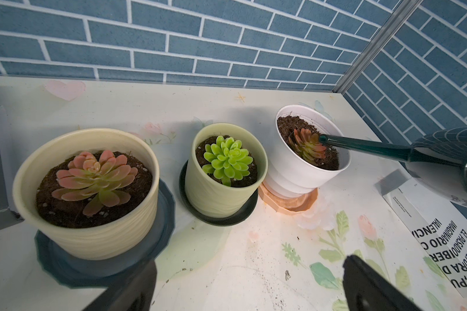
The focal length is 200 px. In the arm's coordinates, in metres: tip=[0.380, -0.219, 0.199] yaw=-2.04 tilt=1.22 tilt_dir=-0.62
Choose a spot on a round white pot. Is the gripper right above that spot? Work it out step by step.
Round white pot: at (302, 172)
Where the gripper would land: (187, 300)
Error right in the picture ≈ 0.111 m
Error up in the picture ≈ 0.126 m
Picture right, in the arm's axes = (cos(yaw), sin(yaw)) = (cos(-2.04), sin(-2.04)) = (-0.452, -0.892)
Picture up, in the arm's axes = (-sin(yaw), cos(yaw)) = (0.892, -0.452)
Move = error right * picture right + error up * picture up = 0.111 * (-0.452, -0.892) + 0.126 * (0.892, -0.452) = (0.062, -0.156) m
New position = tip + move = (0.380, -0.219) + (0.062, -0.156) = (0.442, -0.375) m
Distance to move = sqrt(0.062^2 + (-0.156)^2) = 0.168 m
Lined up (within 0.02 m)? 0.168 >= 0.02, so no
